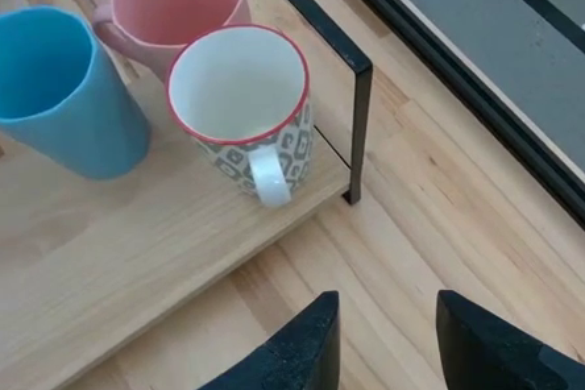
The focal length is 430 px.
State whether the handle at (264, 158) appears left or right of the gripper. left
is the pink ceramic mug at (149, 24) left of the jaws Yes.
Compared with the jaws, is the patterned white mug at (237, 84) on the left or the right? left
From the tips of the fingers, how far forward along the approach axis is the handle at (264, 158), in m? 0.147
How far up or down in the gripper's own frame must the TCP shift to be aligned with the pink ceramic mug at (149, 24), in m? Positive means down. -0.091
